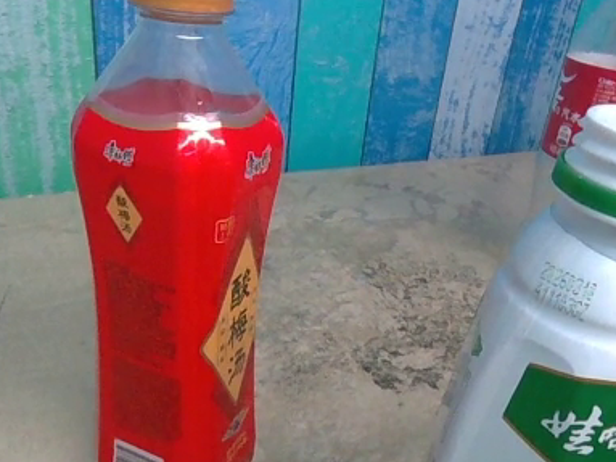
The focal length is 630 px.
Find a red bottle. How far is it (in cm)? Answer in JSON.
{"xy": [177, 137], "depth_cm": 18.1}
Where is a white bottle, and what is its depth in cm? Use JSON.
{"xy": [570, 400], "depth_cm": 14.4}
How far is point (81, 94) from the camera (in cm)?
53.1
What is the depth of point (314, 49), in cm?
61.5
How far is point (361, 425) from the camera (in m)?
0.339
